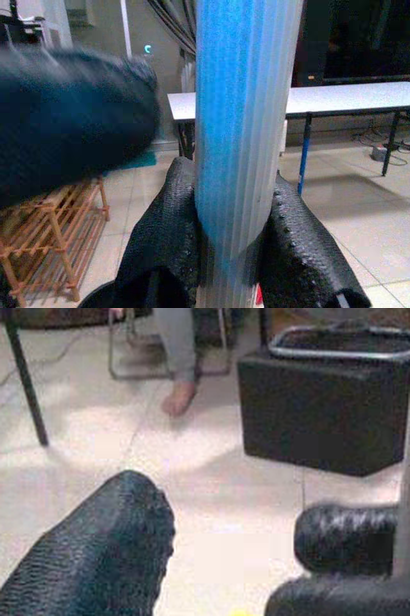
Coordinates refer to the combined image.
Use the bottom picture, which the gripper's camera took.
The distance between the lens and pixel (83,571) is 7.4 centimeters.
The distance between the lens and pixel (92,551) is 7.5 centimeters.
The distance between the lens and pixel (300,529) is 16.8 centimeters.
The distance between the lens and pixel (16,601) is 7.1 centimeters.
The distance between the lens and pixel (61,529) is 8.2 centimeters.
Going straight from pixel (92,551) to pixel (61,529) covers 0.9 centimeters.
